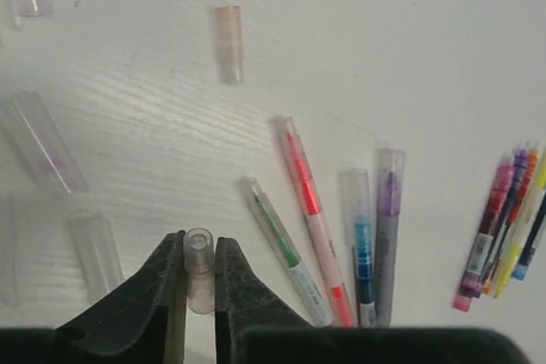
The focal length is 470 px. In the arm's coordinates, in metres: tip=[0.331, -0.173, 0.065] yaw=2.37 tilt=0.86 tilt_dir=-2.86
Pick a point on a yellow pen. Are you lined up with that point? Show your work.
Yellow pen: at (518, 234)
Going straight down, the gripper lands at: (139, 212)
Error right in the picture ≈ 0.305 m
Error up in the picture ≈ -0.053 m
Picture right, in the arm's axes = (cos(yaw), sin(yaw)) = (cos(2.37), sin(2.37)) = (-0.717, 0.697)
Picture up, in the arm's axes = (-sin(yaw), cos(yaw)) = (-0.697, -0.717)
Move = error right * picture right + error up * picture up = 0.305 * (-0.717, 0.697) + (-0.053) * (-0.697, -0.717) = (-0.182, 0.251) m
New position = tip + move = (0.331, -0.173) + (-0.182, 0.251) = (0.149, 0.078) m
Distance to move = sqrt((-0.182)^2 + 0.251^2) = 0.310 m
Lined up (within 0.02 m)? 0.310 >= 0.02, so no
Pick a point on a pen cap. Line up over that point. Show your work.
Pen cap: at (23, 117)
Going straight down, the gripper lands at: (139, 212)
Error right in the picture ≈ -0.044 m
Error up in the picture ≈ 0.041 m
Picture right, in the arm's axes = (cos(yaw), sin(yaw)) = (cos(2.37), sin(2.37)) = (-0.717, 0.697)
Picture up, in the arm's axes = (-sin(yaw), cos(yaw)) = (-0.697, -0.717)
Move = error right * picture right + error up * picture up = -0.044 * (-0.717, 0.697) + 0.041 * (-0.697, -0.717) = (0.003, -0.060) m
New position = tip + move = (0.331, -0.173) + (0.003, -0.060) = (0.334, -0.233) m
Distance to move = sqrt(0.003^2 + (-0.060)^2) = 0.060 m
Lined up already (within 0.02 m)? 0.060 >= 0.02, so no
